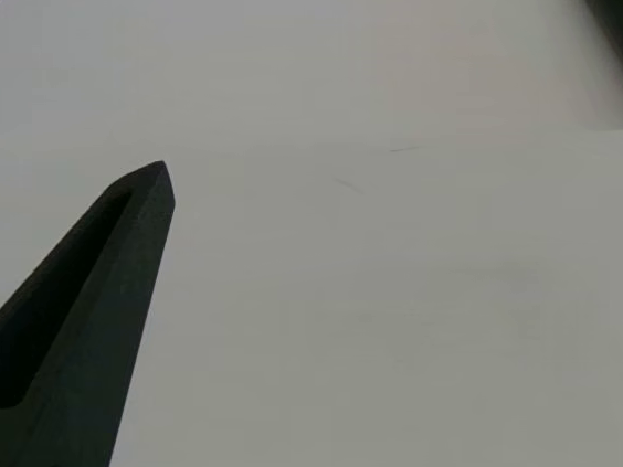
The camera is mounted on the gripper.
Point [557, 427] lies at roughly 22 cm from the camera.
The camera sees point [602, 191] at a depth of 29 cm.
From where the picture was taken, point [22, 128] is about 39 cm away.
